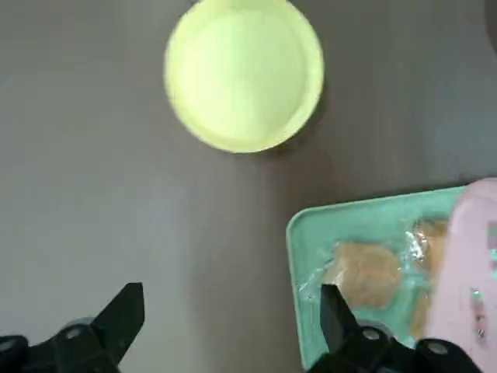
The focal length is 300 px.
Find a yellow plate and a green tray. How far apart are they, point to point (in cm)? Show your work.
Yellow plate: at (244, 65), depth ≈ 36.8 cm
Green tray: at (380, 221), depth ≈ 40.8 cm
Gap in the image plane ≈ 26.8 cm
Depth gap = 40.8 - 36.8 = 4.0 cm
Total distance = √(gap in the image plane² + depth gap²) = √(26.8² + 4.0²) = 27.1 cm
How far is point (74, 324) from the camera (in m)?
0.100
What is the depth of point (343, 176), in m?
0.397
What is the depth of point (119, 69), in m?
0.370
